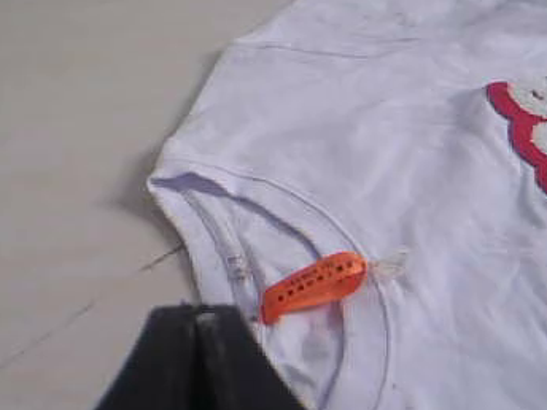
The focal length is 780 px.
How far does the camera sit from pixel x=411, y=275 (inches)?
15
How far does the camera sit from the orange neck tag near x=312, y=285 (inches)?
14
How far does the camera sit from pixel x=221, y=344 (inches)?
4
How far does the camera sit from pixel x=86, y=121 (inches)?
19
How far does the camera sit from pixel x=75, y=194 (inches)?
17
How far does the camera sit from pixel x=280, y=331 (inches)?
14
